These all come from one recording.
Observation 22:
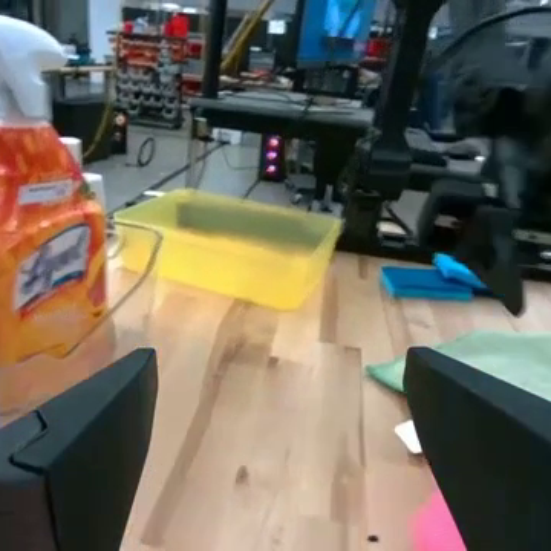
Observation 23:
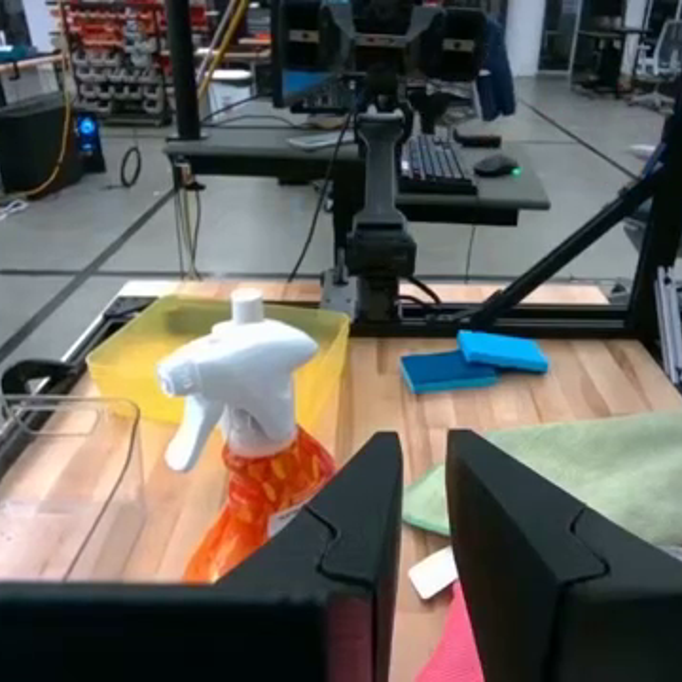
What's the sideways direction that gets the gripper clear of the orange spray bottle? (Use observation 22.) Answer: Right.
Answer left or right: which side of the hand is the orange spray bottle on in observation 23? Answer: Left.
